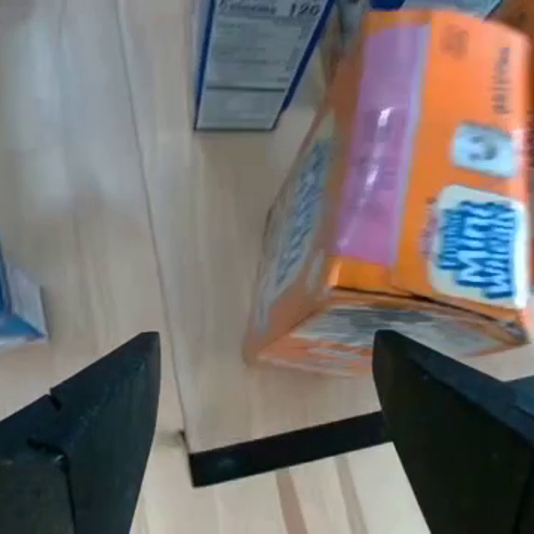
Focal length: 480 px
The orange box at [411, 195] is positioned to the gripper's right.
